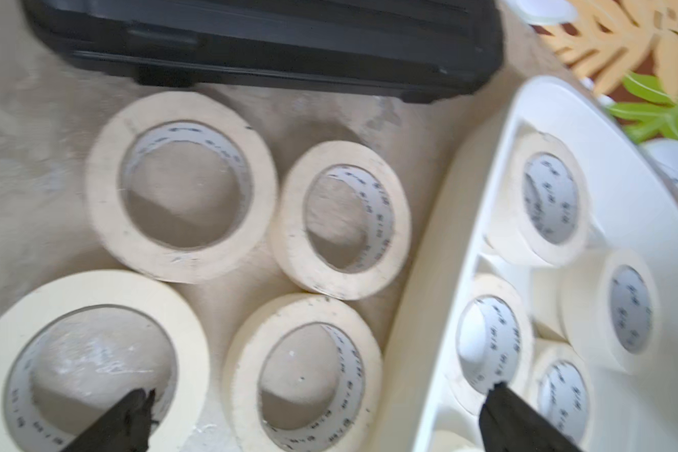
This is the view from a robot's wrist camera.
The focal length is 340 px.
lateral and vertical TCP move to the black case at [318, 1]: 3 mm to the left, then 104 mm up
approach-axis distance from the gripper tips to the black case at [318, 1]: 209 mm
